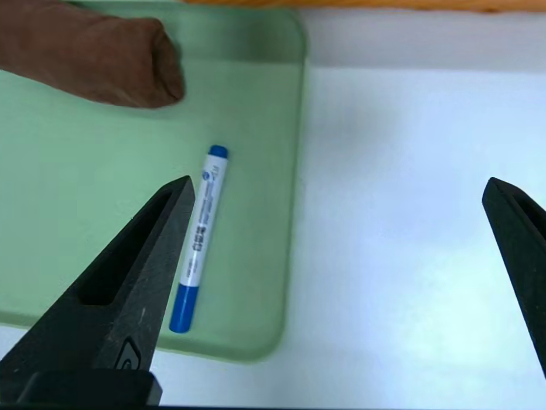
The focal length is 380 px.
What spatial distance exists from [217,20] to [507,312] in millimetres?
303

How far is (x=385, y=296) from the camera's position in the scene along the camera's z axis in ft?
0.900

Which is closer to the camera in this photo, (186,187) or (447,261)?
(186,187)

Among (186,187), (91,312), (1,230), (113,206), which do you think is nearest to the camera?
(91,312)

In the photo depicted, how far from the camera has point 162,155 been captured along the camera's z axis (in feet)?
1.010

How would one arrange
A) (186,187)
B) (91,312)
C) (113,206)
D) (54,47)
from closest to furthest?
1. (91,312)
2. (186,187)
3. (54,47)
4. (113,206)

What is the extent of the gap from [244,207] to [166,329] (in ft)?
0.390

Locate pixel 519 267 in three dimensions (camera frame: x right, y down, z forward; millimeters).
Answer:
(63, 16, 92)

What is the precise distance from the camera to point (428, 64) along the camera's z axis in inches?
10.30

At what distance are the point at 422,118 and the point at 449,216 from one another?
0.073 meters

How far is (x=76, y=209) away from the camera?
12.87 inches

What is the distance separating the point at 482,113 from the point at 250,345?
243 mm

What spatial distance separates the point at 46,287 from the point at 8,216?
0.069 m

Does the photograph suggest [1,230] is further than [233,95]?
Yes

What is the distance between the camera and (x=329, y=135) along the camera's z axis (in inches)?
10.99

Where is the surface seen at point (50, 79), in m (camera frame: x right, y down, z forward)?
(-0.151, -0.085, 0.270)

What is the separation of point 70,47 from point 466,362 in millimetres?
341

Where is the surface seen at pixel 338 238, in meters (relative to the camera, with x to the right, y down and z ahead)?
(0.050, 0.025, 0.280)

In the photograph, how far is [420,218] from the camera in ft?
0.874

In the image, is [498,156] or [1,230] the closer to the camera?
[498,156]

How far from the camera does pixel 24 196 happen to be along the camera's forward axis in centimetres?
33.8

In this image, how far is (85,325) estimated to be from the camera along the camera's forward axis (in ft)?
0.231

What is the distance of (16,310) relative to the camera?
13.59 inches
